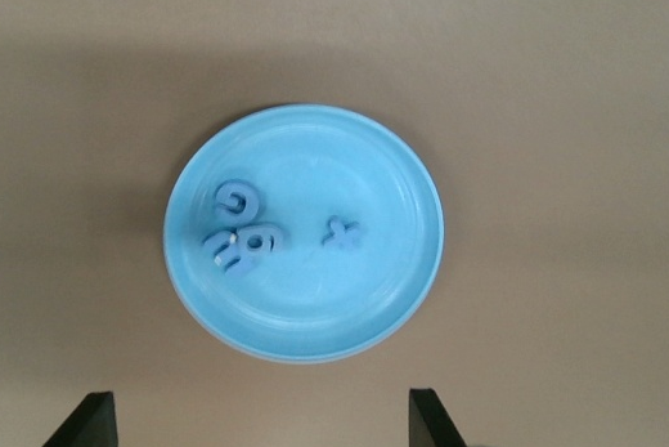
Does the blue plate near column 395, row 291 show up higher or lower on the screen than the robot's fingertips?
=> higher
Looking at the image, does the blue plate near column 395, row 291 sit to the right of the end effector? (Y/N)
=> Y
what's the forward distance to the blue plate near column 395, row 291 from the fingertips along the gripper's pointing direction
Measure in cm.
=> 21.5
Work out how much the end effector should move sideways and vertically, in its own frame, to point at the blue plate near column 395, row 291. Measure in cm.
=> right 9.0 / down 2.2
